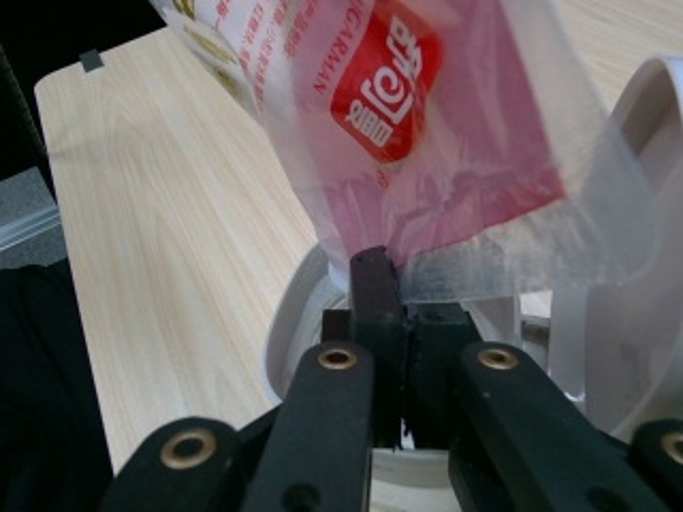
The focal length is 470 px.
The camera is separated from the spot at (x=370, y=167) by 10.4cm.
Checking the spot at (x=37, y=263) against the spot at (x=84, y=455), the farther from the camera turns out to be the spot at (x=37, y=263).
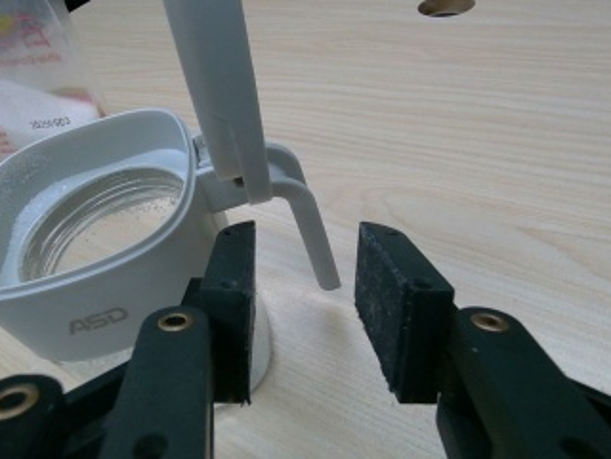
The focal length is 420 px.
The camera is separated from the spot at (x=123, y=276) by 10.2cm.
Checking the spot at (x=495, y=134) against the spot at (x=111, y=44), the farther from the camera turns out to be the spot at (x=111, y=44).
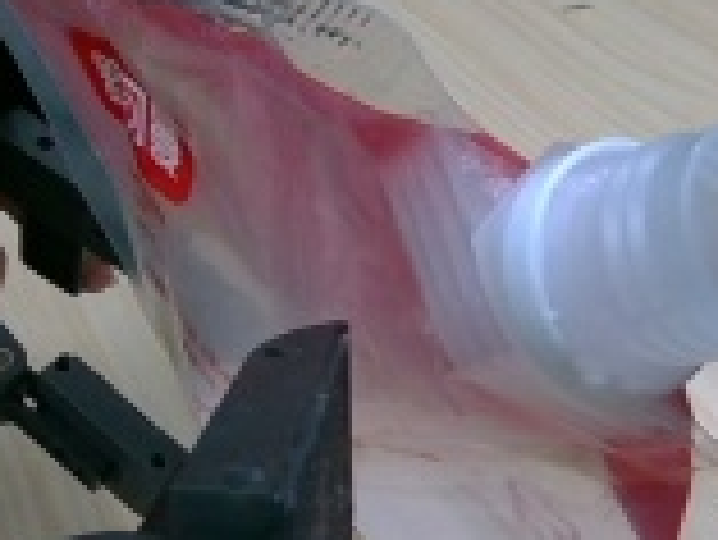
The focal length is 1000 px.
The camera is separated from the spot at (x=43, y=391) by 19.7cm.
Checking the spot at (x=89, y=80) against the spot at (x=628, y=11), the farther from the camera turns out to be the spot at (x=628, y=11).
